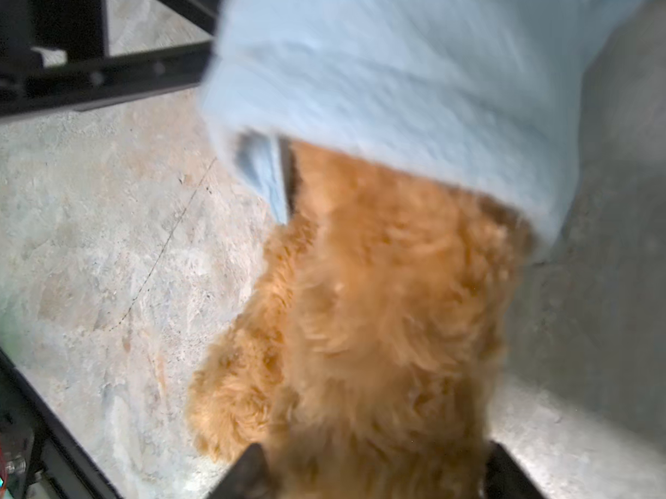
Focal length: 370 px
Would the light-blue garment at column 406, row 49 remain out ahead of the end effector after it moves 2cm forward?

no

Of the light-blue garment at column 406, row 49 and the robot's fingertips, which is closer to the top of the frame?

the light-blue garment at column 406, row 49

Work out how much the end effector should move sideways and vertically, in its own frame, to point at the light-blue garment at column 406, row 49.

right 0.7cm, then up 8.8cm

